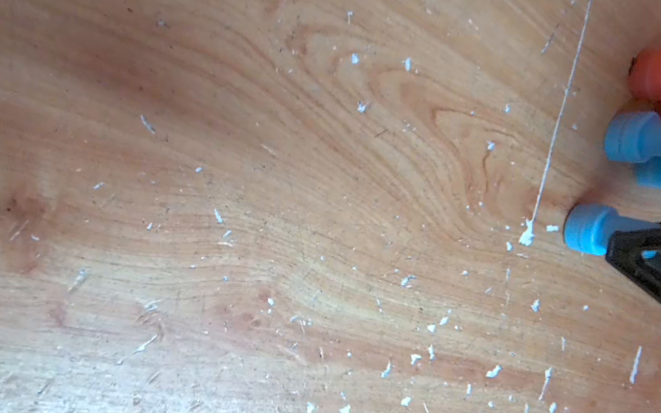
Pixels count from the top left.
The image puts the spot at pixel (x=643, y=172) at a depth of 11.9 inches.
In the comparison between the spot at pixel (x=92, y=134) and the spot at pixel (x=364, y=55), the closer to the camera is the spot at pixel (x=92, y=134).
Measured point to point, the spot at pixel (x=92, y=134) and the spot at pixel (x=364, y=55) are 4.3 inches apart.
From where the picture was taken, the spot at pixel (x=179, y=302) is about 6.2 inches away.
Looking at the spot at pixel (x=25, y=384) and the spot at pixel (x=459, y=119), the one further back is the spot at pixel (x=459, y=119).
